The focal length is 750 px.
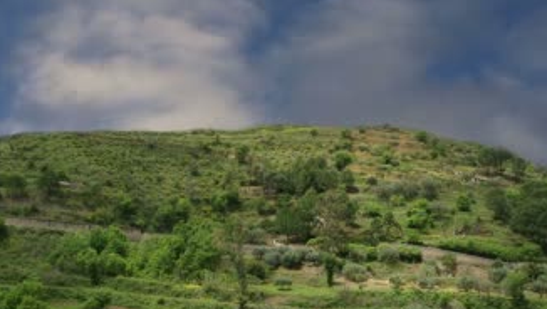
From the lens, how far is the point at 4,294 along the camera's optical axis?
229ft

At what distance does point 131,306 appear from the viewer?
258ft

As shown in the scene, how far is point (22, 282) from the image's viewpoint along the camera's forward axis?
2892 inches

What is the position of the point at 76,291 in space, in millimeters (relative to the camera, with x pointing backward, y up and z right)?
(-79475, -14310, -20614)

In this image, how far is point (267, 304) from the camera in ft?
260

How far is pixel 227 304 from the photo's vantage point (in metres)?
78.0

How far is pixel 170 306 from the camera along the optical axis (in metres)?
78.2

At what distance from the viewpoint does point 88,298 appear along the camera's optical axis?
77.6m

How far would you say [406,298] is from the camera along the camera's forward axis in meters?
79.9

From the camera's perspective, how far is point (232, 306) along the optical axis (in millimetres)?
77723
